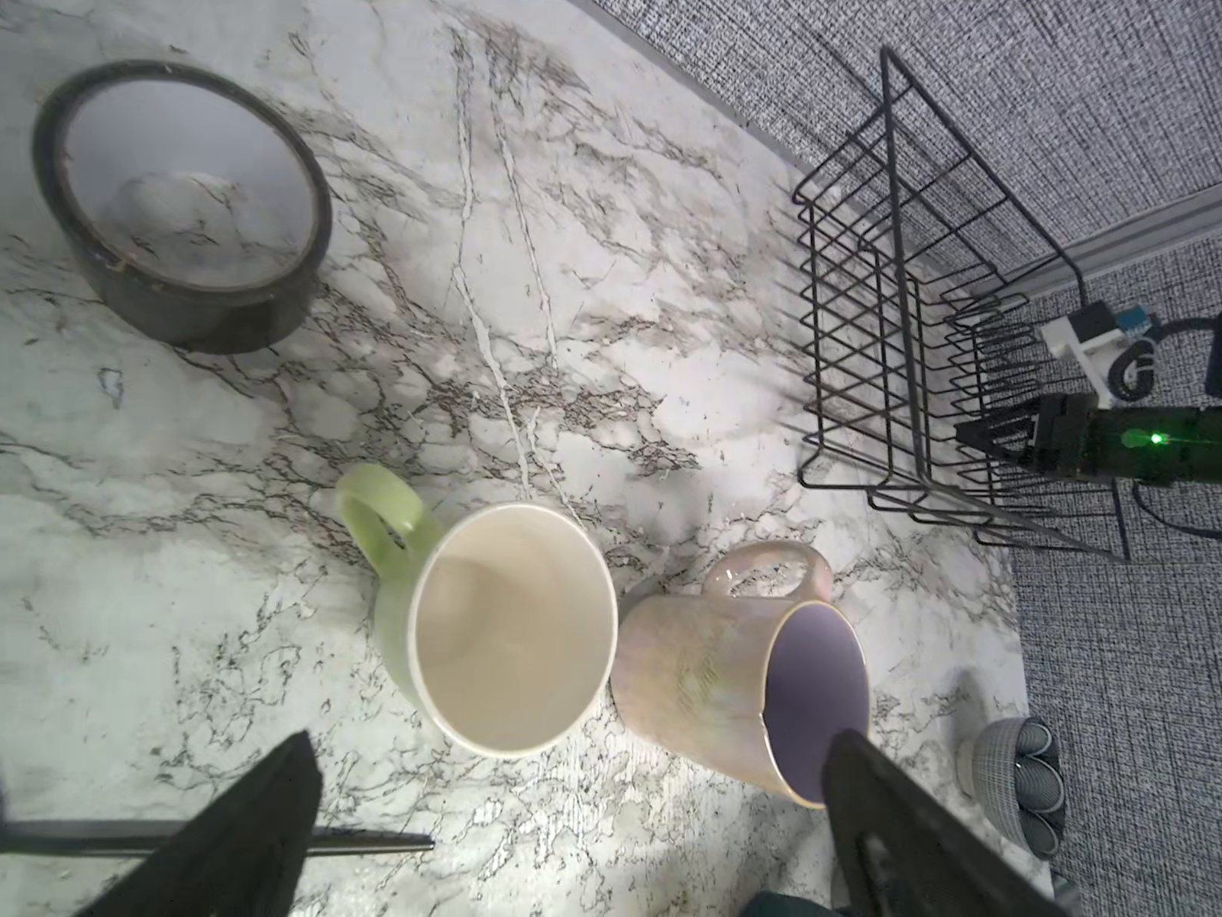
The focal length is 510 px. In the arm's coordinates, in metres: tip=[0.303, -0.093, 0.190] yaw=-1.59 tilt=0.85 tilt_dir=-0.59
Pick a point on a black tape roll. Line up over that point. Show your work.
Black tape roll: at (202, 294)
Going straight down, the gripper lands at: (424, 694)
Error right in the picture ≈ -0.077 m
Error up in the picture ≈ 0.132 m
Picture right, in the arm's axes = (cos(yaw), sin(yaw)) = (cos(-1.59), sin(-1.59)) = (-0.019, -1.000)
Picture up, in the arm's axes = (-sin(yaw), cos(yaw)) = (1.000, -0.019)
Move = error right × picture right + error up × picture up = -0.077 × (-0.019, -1.000) + 0.132 × (1.000, -0.019) = (0.133, 0.074) m
Target = tip + move = (0.303, -0.093) + (0.133, 0.074) = (0.436, -0.019) m
Distance to move = √(0.133² + 0.074²) = 0.152 m
Lined up before moving (within 0.02 m)? 0.152 ≥ 0.02, so no
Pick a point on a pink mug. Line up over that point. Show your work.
Pink mug: at (737, 676)
Going straight down, the gripper lands at: (424, 694)
Error right in the picture ≈ 0.145 m
Error up in the picture ≈ -0.006 m, after correcting for the viewing angle (in raw pixels, the point is above the landing spot)
Picture right, in the arm's axes = (cos(yaw), sin(yaw)) = (cos(-1.59), sin(-1.59)) = (-0.019, -1.000)
Picture up, in the arm's axes = (-sin(yaw), cos(yaw)) = (1.000, -0.019)
Move = error right × picture right + error up × picture up = 0.145 × (-0.019, -1.000) + (-0.006) × (1.000, -0.019) = (-0.009, -0.145) m
Target = tip + move = (0.303, -0.093) + (-0.009, -0.145) = (0.294, -0.238) m
Distance to move = √((-0.009)² + (-0.145)²) = 0.145 m
Lined up before moving (within 0.02 m)? 0.145 ≥ 0.02, so no
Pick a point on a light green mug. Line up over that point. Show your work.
Light green mug: at (497, 597)
Going straight down, the gripper lands at: (424, 694)
Error right in the picture ≈ 0.070 m
Error up in the picture ≈ 0.027 m
Picture right, in the arm's axes = (cos(yaw), sin(yaw)) = (cos(-1.59), sin(-1.59)) = (-0.019, -1.000)
Picture up, in the arm's axes = (-sin(yaw), cos(yaw)) = (1.000, -0.019)
Move = error right × picture right + error up × picture up = 0.070 × (-0.019, -1.000) + 0.027 × (1.000, -0.019) = (0.026, -0.071) m
Target = tip + move = (0.303, -0.093) + (0.026, -0.071) = (0.329, -0.164) m
Distance to move = √(0.026² + (-0.071)²) = 0.076 m
Lined up before moving (within 0.02 m)? 0.076 ≥ 0.02, so no
